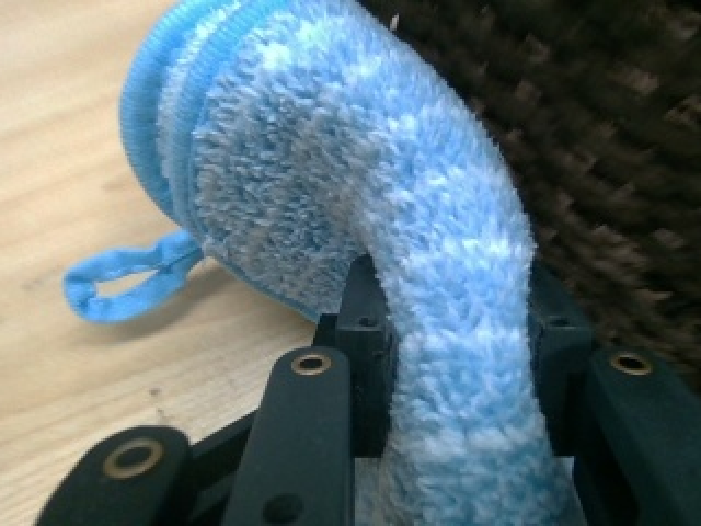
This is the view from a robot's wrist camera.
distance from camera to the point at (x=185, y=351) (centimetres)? 14.9
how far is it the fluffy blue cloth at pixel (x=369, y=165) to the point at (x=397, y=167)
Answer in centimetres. 0.5
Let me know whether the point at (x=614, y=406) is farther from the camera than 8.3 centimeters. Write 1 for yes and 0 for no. 0
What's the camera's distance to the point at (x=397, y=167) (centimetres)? 7.8
